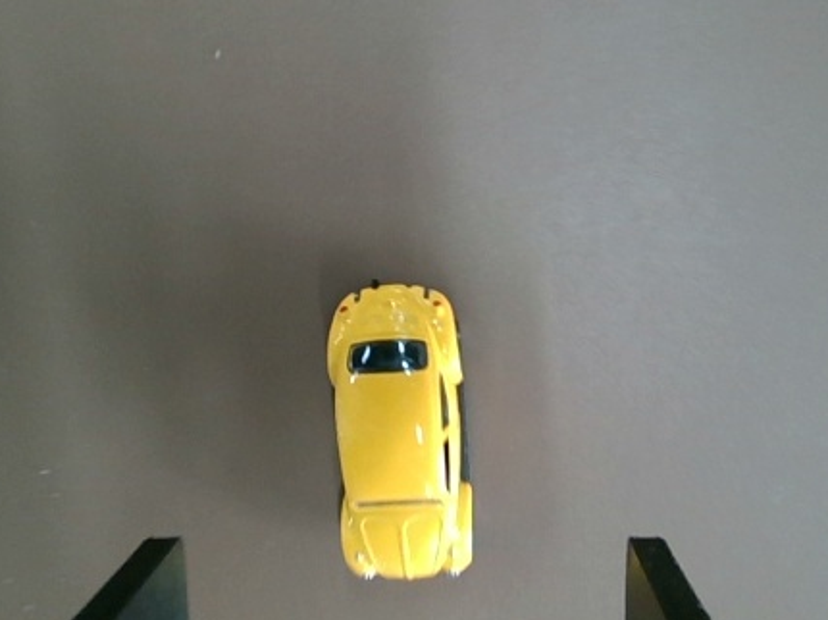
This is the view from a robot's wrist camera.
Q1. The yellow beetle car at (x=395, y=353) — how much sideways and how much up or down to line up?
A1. 9 millimetres to the left and 29 millimetres up

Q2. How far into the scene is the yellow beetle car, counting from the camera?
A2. 241 millimetres

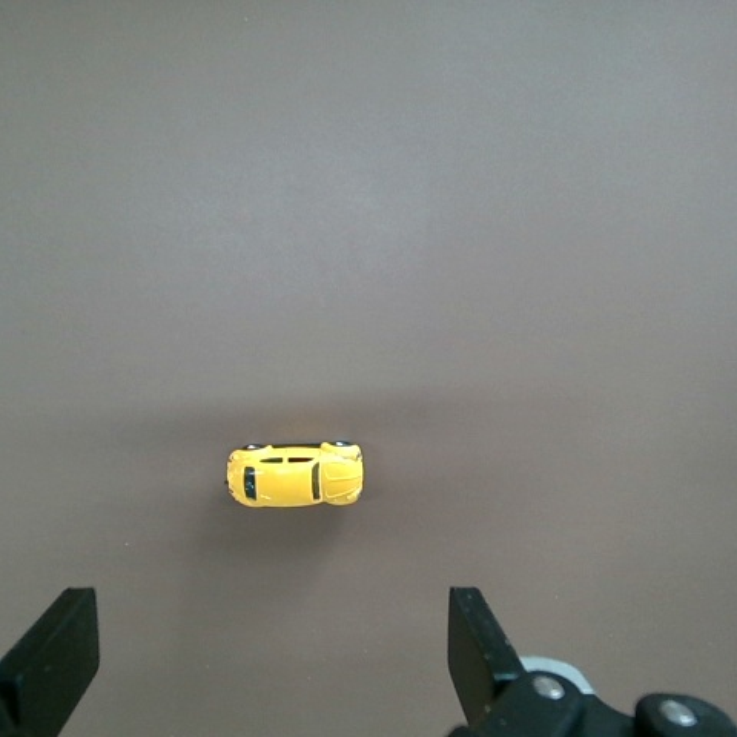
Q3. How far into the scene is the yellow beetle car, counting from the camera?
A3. 438 millimetres

